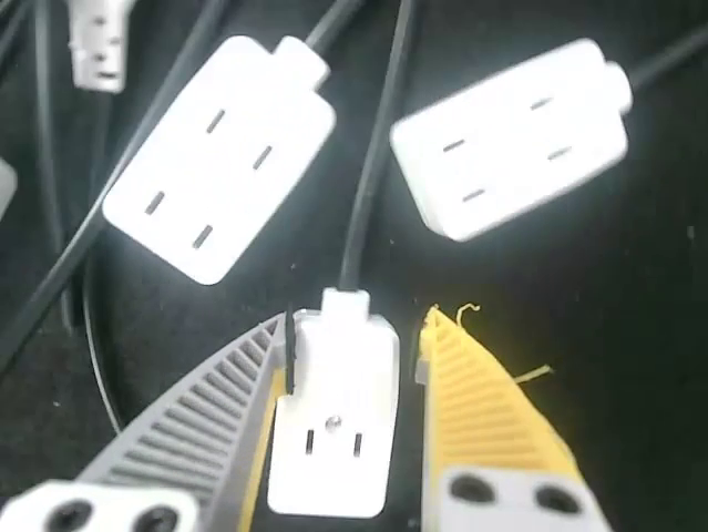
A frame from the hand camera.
- Ranking pixel column 63, row 253 and pixel column 488, row 295 by distance from the camera, which comes out farther?
= pixel column 488, row 295
- In this picture, how far from the camera is pixel column 701, row 480 in centimeters? Just the number.
= 16.4
- Can you tell if the plug at column 334, row 421 is more than 20 cm away from the camera?
= no
